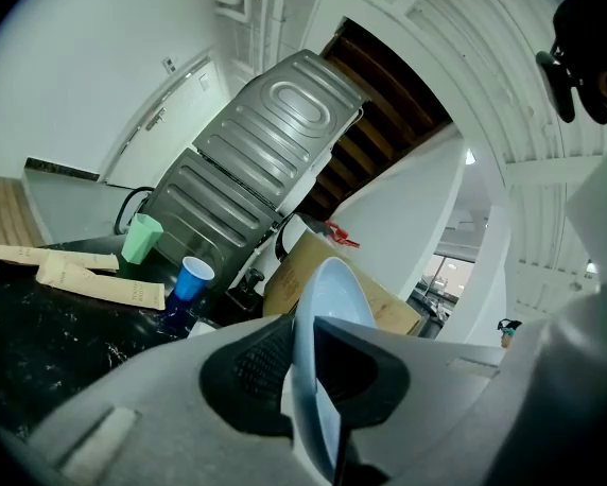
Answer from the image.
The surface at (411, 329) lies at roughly 0.60 m from the camera.
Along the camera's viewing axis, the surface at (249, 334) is 0.08 m out.
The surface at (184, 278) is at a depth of 0.27 m.
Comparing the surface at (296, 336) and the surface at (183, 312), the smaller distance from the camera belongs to the surface at (296, 336).
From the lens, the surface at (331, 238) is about 0.76 m away.
